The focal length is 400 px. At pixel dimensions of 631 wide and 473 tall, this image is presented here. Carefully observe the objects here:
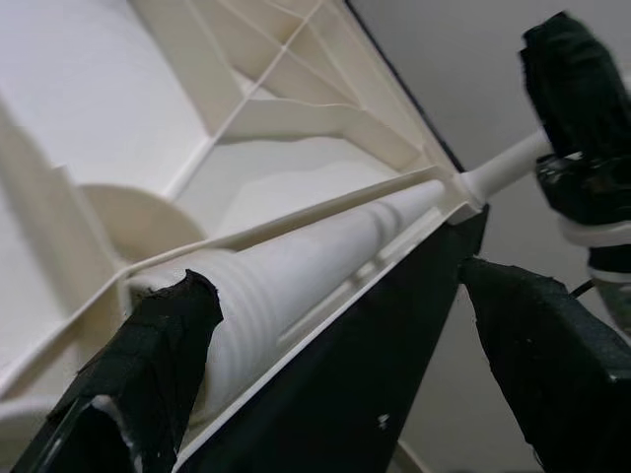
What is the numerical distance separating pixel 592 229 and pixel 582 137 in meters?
0.061

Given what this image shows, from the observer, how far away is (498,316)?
85 millimetres

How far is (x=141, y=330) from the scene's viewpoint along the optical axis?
0.070 m

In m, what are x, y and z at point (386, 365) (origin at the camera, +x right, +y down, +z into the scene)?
(0.043, 0.089, 0.273)

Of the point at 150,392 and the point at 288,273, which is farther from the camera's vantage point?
the point at 288,273

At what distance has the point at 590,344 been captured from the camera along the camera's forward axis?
6.2 cm

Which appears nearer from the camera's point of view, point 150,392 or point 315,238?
point 150,392

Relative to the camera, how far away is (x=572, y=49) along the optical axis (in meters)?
0.183

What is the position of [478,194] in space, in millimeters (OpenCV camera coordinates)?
(190, -48, 491)

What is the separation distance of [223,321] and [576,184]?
0.667 ft

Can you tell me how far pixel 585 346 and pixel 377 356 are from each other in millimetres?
215

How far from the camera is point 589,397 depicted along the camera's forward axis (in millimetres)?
60

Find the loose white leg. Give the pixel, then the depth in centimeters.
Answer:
[316, 267], 16.4 centimeters

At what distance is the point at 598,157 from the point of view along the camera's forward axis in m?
0.198

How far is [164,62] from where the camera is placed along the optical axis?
224 millimetres

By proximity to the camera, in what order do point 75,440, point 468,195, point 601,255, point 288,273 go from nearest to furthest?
point 75,440 → point 288,273 → point 601,255 → point 468,195

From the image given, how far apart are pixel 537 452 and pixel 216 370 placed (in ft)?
0.228

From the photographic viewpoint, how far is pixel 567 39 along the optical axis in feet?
0.602
